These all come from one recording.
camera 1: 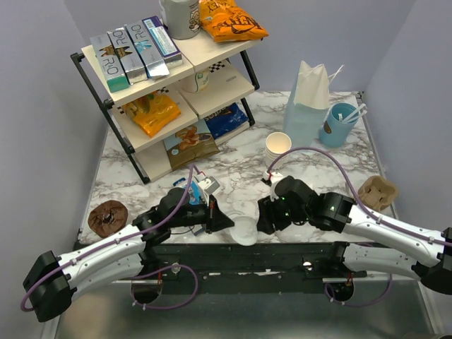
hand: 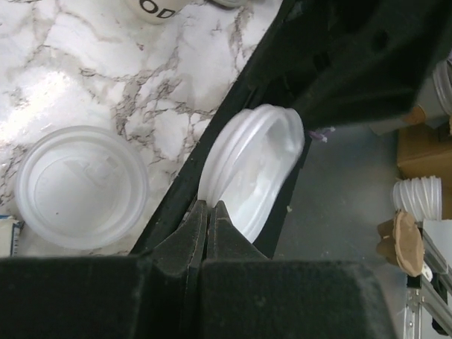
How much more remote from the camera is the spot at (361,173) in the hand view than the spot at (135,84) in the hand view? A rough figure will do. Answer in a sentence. The gap is 11 in.
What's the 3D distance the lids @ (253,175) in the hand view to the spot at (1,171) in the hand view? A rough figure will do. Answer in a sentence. My estimate is 7 in.
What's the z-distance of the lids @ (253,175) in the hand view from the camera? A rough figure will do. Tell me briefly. Maybe 6 in.
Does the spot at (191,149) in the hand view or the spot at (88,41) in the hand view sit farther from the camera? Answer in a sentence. The spot at (191,149) in the hand view is the farther one.
